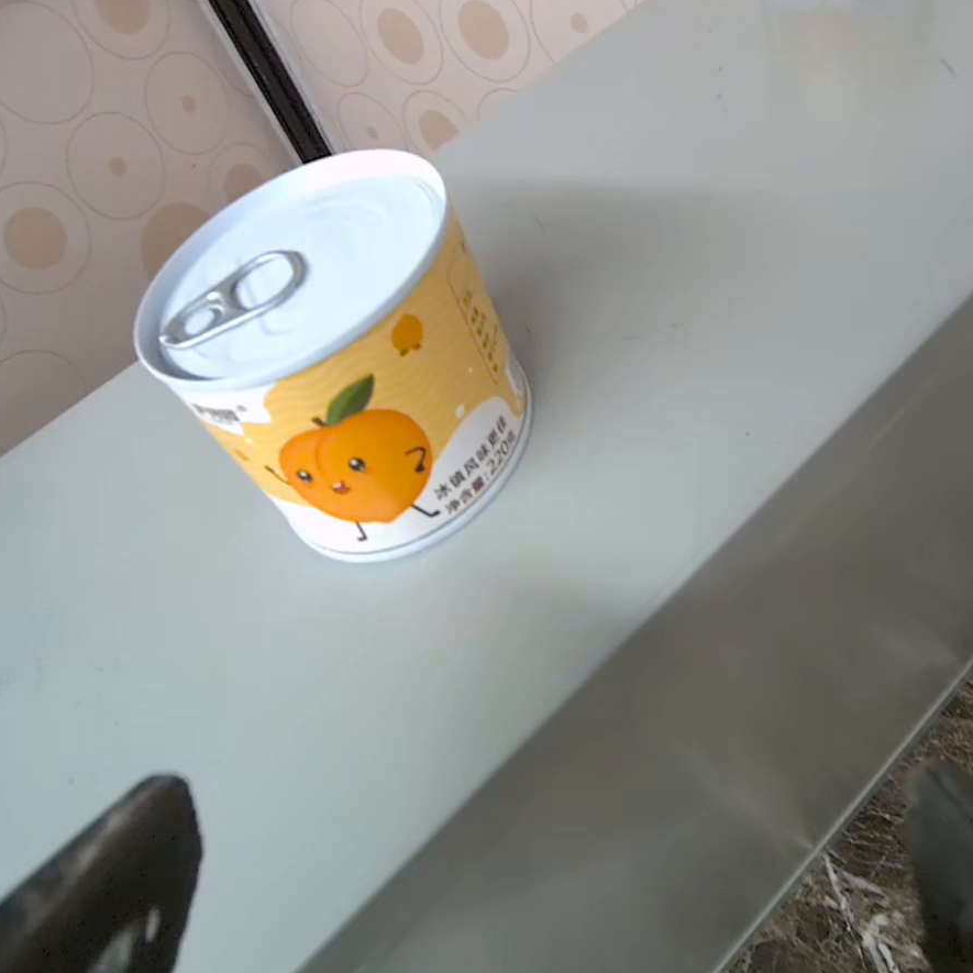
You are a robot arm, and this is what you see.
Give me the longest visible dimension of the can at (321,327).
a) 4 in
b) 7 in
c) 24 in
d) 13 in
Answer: a) 4 in
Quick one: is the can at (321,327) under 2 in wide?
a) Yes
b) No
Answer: b) No
